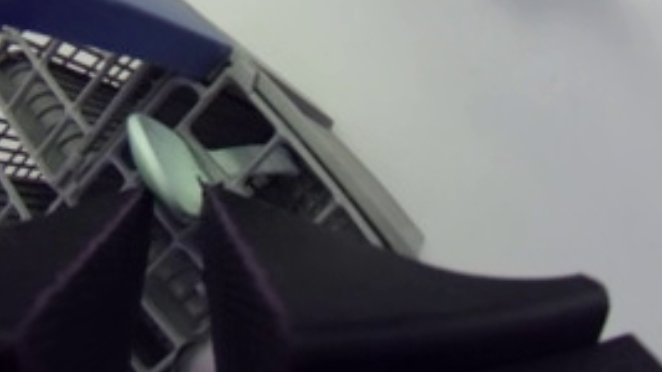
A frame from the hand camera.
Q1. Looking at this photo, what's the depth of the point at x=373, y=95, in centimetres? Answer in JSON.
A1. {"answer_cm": 23.8}

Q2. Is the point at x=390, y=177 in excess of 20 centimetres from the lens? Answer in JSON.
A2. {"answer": true}

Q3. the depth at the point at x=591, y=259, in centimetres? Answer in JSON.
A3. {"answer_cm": 21.6}

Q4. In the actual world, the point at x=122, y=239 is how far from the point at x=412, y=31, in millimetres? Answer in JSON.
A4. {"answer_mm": 185}

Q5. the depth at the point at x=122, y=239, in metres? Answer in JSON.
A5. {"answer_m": 0.079}

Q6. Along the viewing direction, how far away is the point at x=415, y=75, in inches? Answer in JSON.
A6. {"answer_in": 9.2}

